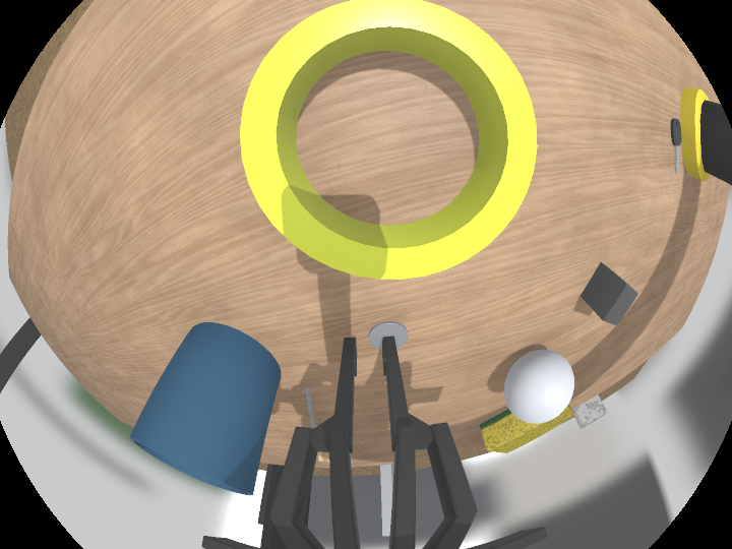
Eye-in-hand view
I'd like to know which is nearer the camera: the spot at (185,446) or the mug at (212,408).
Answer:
The spot at (185,446)
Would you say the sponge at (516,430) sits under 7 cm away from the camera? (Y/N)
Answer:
N
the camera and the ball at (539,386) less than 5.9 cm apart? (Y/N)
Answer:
N
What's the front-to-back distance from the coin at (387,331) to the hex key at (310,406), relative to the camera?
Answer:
Around 4.4 cm
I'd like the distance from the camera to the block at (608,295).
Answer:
Around 10.4 cm
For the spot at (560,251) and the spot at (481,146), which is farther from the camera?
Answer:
The spot at (560,251)
